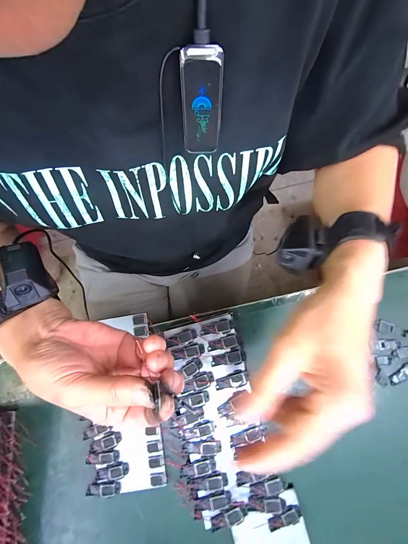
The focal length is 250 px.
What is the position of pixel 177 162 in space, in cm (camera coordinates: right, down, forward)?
(-2.3, -9.3, 21.3)

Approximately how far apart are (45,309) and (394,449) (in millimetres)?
419

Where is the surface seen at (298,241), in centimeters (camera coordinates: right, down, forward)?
(8.8, -2.9, 23.1)

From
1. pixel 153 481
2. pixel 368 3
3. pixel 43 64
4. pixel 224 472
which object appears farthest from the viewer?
pixel 153 481

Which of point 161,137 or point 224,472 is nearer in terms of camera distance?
point 161,137

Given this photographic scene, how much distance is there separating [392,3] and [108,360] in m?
0.332

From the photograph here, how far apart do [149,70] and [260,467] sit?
0.254m

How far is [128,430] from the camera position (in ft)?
0.985

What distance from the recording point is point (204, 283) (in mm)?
503

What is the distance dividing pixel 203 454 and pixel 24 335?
0.212 m

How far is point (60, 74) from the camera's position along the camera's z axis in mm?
146

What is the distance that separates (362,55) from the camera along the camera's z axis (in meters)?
0.184

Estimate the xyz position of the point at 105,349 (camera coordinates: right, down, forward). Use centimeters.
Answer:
(-8.7, 6.8, 22.0)

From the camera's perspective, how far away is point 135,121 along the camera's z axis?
0.173 metres

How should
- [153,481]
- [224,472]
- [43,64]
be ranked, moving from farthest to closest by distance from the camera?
[153,481] > [224,472] > [43,64]

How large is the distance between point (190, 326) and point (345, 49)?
27.8 centimetres

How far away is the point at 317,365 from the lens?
0.162m

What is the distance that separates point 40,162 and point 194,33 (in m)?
0.139

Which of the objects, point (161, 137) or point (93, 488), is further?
point (93, 488)

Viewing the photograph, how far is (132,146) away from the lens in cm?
18.7

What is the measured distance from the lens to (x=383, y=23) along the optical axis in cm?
17.0

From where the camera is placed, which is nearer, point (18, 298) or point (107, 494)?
point (18, 298)

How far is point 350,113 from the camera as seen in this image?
0.220 metres
